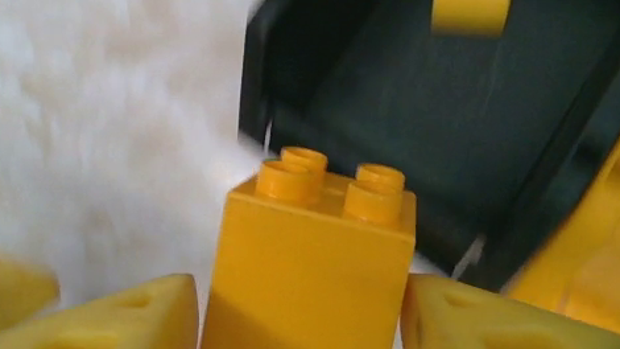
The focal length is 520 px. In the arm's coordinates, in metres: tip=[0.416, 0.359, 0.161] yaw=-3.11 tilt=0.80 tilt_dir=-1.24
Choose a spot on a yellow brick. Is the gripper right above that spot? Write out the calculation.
Yellow brick: pixel (308, 270)
Spot straight below the gripper: (300, 299)
Gap right in the picture ≈ 0.004 m
Gap up in the picture ≈ 0.005 m
Picture right, in the arm's axes = (cos(yaw), sin(yaw)) = (cos(-3.11), sin(-3.11)) = (-1.000, -0.032)
Picture up, in the arm's axes = (-sin(yaw), cos(yaw)) = (0.032, -1.000)
Move = gap right * picture right + gap up * picture up = 0.004 * (-1.000, -0.032) + 0.005 * (0.032, -1.000) = (-0.004, -0.005) m
Target = tip + move = (0.416, 0.359) + (-0.004, -0.005) = (0.412, 0.354) m
Distance to move = sqrt((-0.004)^2 + (-0.005)^2) = 0.006 m
Lined up (within 0.02 m)? 0.006 < 0.02, so yes
